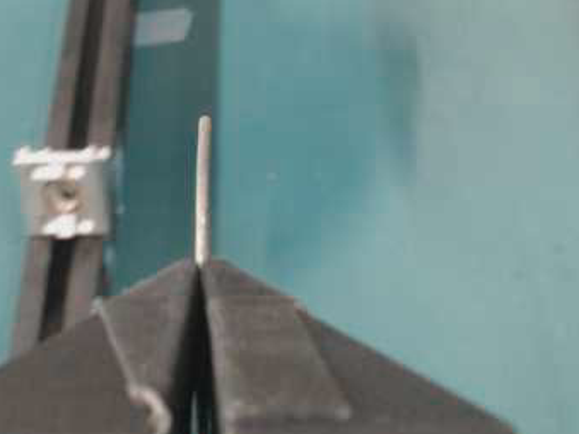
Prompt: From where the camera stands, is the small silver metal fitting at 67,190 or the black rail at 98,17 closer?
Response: the small silver metal fitting

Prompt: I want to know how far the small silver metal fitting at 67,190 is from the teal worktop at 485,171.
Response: 14.2 cm

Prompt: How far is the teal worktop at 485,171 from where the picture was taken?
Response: 35.0 cm

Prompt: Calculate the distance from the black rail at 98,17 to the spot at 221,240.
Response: 8.0 cm

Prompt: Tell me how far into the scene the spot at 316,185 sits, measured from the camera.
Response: 34.4 cm

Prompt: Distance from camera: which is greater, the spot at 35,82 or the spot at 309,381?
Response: the spot at 35,82

